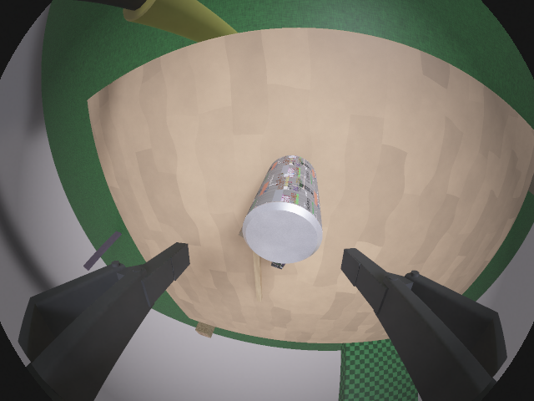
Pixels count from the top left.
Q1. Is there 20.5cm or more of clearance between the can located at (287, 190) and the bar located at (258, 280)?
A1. no

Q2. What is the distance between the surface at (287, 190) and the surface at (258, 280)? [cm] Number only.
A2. 28.4

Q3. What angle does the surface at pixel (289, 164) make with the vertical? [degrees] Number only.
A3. 0

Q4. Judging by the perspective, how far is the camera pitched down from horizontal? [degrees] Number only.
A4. 57

